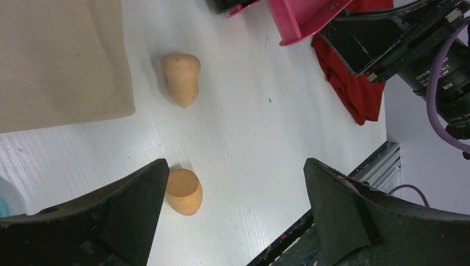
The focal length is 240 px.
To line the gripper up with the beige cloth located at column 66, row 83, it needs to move 13.9 cm to the left.
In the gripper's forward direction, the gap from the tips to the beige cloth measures 7.5 cm.
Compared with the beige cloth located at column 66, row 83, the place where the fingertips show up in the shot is lower.
